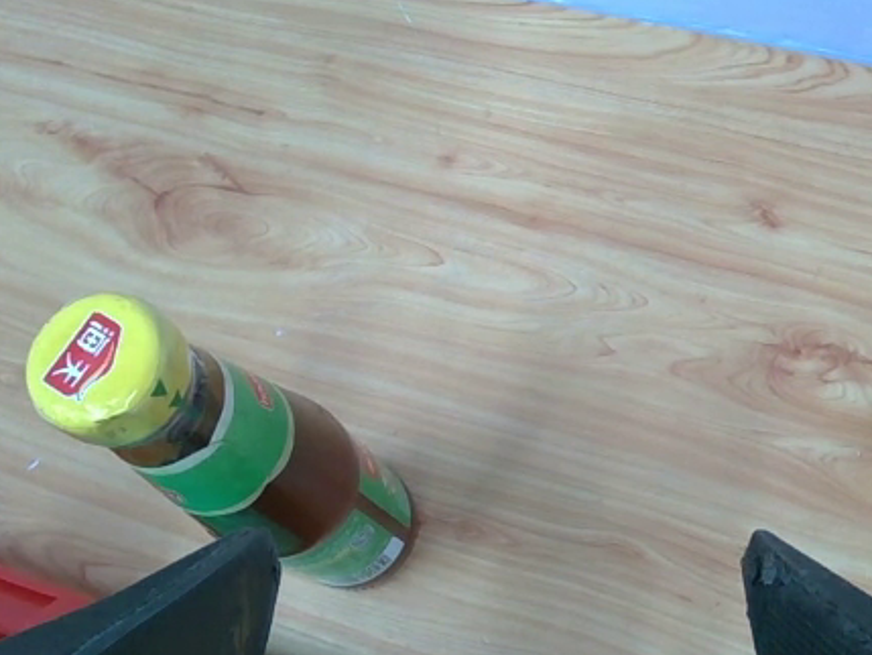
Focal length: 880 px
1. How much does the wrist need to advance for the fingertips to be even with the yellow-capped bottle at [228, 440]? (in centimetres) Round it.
About 6 centimetres
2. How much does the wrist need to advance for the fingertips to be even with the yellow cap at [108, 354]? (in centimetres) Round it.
About 5 centimetres
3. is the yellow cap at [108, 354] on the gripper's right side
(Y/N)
N
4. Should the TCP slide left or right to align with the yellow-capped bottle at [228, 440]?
Left
